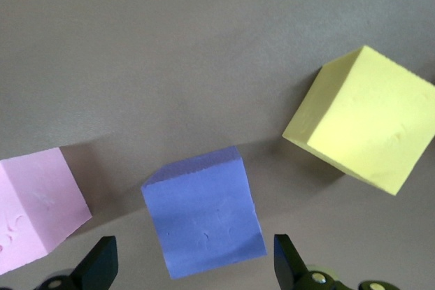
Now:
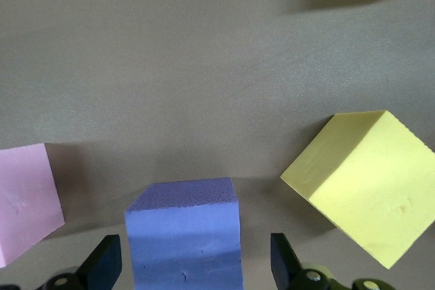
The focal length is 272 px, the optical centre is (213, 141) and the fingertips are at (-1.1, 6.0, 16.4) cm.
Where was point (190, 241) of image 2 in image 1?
[205, 203]
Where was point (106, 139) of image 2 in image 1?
[114, 132]
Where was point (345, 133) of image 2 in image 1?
[332, 77]
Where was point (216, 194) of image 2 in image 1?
[222, 158]
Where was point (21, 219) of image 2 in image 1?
[53, 215]
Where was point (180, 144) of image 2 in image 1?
[182, 123]
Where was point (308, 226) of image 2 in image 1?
[318, 178]
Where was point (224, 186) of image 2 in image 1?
[229, 152]
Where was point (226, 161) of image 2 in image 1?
[228, 130]
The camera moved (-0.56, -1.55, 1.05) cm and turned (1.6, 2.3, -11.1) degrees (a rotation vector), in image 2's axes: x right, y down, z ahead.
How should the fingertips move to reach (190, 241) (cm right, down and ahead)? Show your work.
Same point in image 1: (205, 203)
Lens distortion: small
Without the rotation = (205, 203) rotated by (-1.6, -2.3, 11.1) degrees = (181, 207)
Disparity in y = 207 - 241 = -34 px
Pixels from centre = 207 - 141 = 66 px
Depth = (focal length * move down - pixels from centre * move ahead) / disparity = (272 * (-1.55) - 66 * 1.05) / (-34) = (-421.6 - 69.3) / (-34) = -490.9 / (-34) = 14.4 cm
Right of the camera = (x - centre x) * depth / focal length = (190 - 213) * 14.4 / 272 = -1.2 cm
Down from the camera = (y - centre y) * depth / focal length = (241 - 141) * 14.4 / 272 = 5.3 cm
Offset = (right, down, depth) - fingertips = (-1.2, 5.3, 14.4) - (-1.1, 6.0, 16.4) = (-0.1, -0.7, -2.0) cm
Between the fingers? yes
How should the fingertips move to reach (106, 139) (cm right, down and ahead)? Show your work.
Same point in image 1: (114, 132)
Lens distortion: small
Without the rotation = (114, 132) rotated by (-1.6, -2.3, 11.1) degrees = (105, 119)
Disparity in y = 119 - 139 = -20 px
Pixels from centre = 119 - 141 = -22 px
Depth = (focal length * move down - pixels from centre * move ahead) / disparity = (272 * (-1.55) - (-22) * 1.05) / (-20) = (-421.6 - (-23.1)) / (-20) = -398.5 / (-20) = 19.9 cm
Right of the camera = (x - centre x) * depth / focal length = (106 - 213) * 19.9 / 272 = -7.8 cm
Down from the camera = (y - centre y) * depth / focal length = (139 - 141) * 19.9 / 272 = -0.1 cm
Offset = (right, down, depth) - fingertips = (-7.8, -0.1, 19.9) - (-1.1, 6.0, 16.4) = (-6.7, -6.1, 3.5) cm
Between the fingers? no
